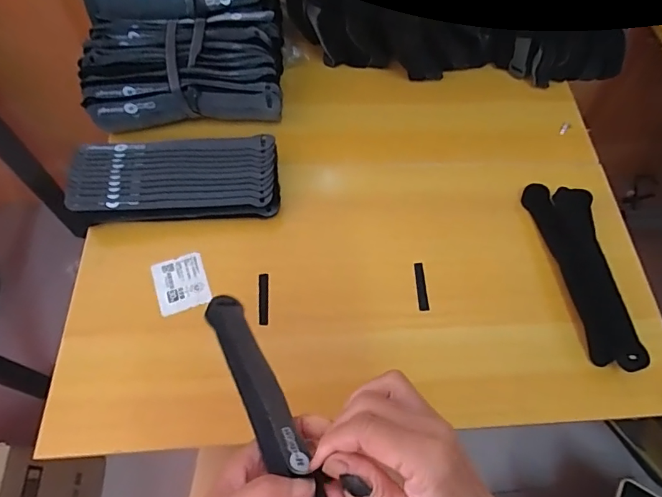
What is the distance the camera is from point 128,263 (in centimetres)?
47.8

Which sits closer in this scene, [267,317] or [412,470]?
[412,470]

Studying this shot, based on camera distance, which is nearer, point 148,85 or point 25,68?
point 148,85

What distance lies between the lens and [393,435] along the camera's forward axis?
23.6cm

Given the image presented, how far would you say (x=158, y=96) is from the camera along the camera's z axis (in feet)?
1.655

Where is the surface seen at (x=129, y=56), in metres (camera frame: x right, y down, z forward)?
(-0.220, -0.210, 0.513)

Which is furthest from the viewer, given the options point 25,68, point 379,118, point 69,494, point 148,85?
point 25,68

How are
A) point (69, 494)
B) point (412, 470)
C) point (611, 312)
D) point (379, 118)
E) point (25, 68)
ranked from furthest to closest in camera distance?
1. point (25, 68)
2. point (69, 494)
3. point (379, 118)
4. point (611, 312)
5. point (412, 470)

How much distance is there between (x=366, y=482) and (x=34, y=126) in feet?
3.057

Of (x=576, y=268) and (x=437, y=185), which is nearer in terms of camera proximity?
(x=576, y=268)

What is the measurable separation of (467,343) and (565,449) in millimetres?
560

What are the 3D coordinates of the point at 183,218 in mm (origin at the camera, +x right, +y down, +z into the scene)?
(-155, -32, 492)

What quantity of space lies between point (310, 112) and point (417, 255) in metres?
0.239

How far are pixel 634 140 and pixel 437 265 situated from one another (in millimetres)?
825

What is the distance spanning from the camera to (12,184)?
105.0 centimetres

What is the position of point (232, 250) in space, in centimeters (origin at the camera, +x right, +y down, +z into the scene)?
(-10.3, 0.2, 48.5)

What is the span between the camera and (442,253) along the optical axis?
49.1 cm

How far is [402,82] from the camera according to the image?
61.5 cm

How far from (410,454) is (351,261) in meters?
0.275

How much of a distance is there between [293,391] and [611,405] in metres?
0.304

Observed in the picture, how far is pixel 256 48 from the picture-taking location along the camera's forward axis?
51.9 cm

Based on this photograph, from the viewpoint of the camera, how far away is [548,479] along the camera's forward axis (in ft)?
2.707

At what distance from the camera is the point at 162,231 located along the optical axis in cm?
49.2
